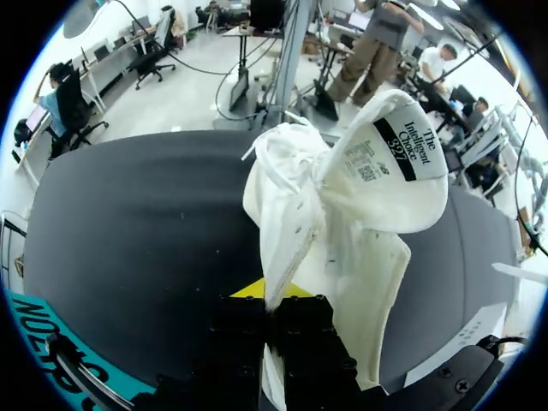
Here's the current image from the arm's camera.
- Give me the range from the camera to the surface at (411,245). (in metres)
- about 0.225m
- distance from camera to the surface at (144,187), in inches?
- about 8.4in
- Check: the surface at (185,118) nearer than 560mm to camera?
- no
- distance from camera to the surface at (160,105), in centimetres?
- about 141.0cm
